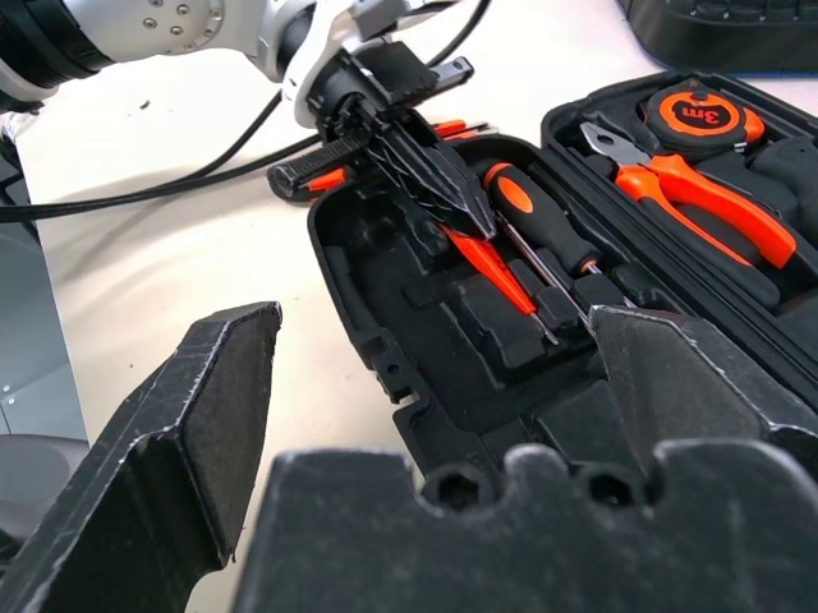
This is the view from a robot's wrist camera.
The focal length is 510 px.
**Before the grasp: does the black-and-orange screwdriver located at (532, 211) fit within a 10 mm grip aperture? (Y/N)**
N

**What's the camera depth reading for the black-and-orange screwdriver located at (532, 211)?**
261 mm

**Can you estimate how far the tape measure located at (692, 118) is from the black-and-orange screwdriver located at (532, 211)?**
120 mm

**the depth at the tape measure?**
291 mm

